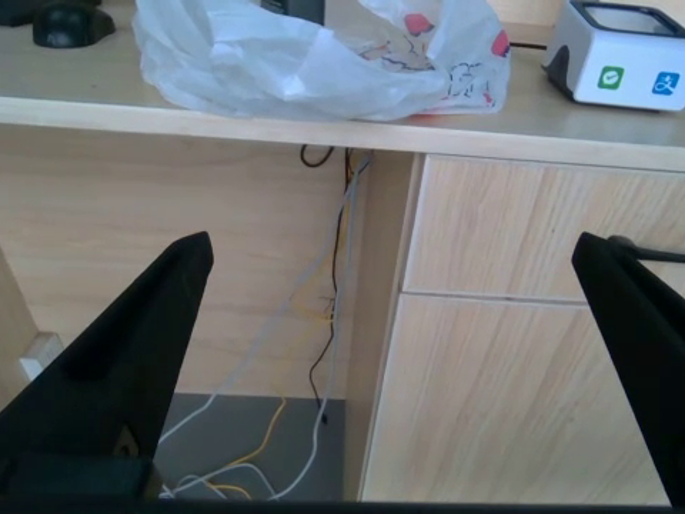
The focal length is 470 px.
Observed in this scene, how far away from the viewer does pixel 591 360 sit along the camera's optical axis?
1.605ft

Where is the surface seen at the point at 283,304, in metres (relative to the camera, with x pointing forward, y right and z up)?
(1.040, -0.130, -0.109)

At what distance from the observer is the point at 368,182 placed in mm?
762

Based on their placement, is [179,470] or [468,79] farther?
[179,470]

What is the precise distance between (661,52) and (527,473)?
1.727 feet

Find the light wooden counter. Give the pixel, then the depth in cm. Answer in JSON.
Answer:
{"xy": [49, 79], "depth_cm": 36.7}

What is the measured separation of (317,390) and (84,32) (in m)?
0.937

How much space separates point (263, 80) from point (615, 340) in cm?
21.6

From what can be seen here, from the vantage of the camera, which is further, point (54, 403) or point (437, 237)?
point (437, 237)

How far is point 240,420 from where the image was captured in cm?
117.0

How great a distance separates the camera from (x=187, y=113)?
32.9 cm

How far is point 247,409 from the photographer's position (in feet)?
3.907

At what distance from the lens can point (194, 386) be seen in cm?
122.8

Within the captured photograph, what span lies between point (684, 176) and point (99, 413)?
17.02 inches

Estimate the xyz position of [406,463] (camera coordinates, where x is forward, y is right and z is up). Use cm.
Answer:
(59.5, 8.2, -26.8)

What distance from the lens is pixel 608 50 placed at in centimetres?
36.2

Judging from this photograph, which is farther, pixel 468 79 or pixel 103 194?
pixel 103 194

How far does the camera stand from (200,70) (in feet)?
0.995
